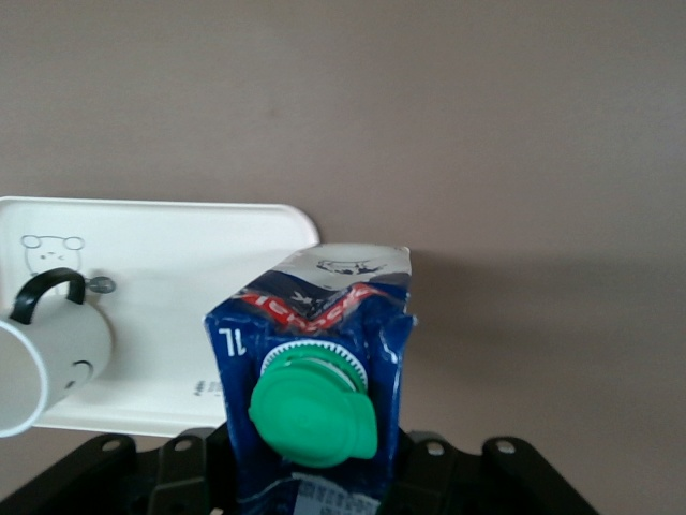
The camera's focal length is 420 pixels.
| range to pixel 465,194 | 0.344 m. |
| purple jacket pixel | No purple jacket in view. |
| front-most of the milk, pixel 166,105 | The milk. |
